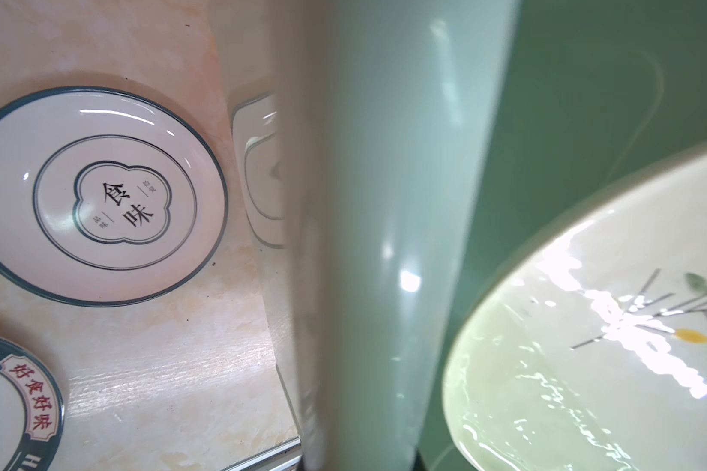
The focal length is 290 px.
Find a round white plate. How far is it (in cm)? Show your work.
Location: (91, 193)
Edges: (88, 305), (94, 88)
Apparent size = √((94 − 88)² + (305 − 88)²) = 217 px
True size ≈ 17.8 cm
Depth = focal length × true size / apparent size = 290 × 17.8 / 217 = 23.8 cm
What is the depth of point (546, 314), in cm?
9.7
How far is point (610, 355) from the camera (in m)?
0.099
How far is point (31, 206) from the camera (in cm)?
23.4
